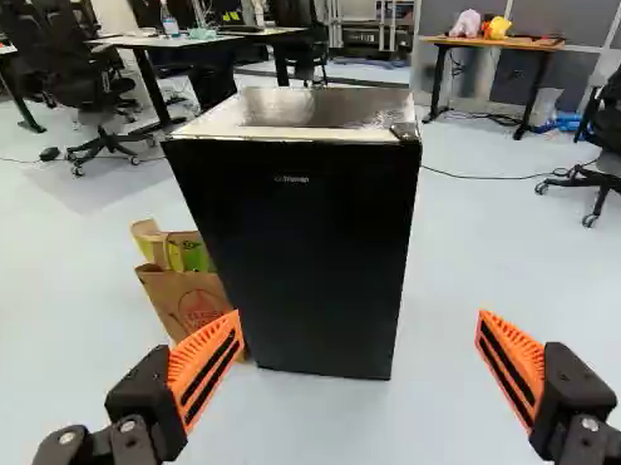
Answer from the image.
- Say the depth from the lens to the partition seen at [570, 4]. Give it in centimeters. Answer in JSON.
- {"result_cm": 214.7}
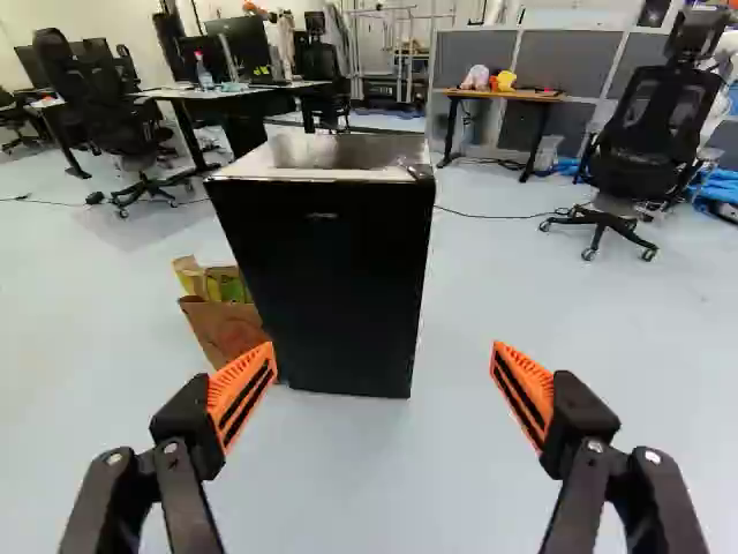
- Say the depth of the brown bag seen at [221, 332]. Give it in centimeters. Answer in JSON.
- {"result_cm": 100.6}
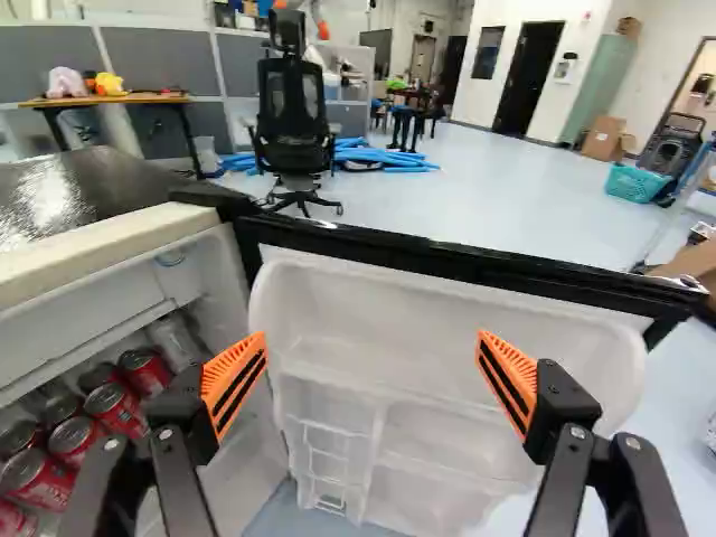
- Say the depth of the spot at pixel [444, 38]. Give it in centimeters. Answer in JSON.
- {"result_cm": 717.7}
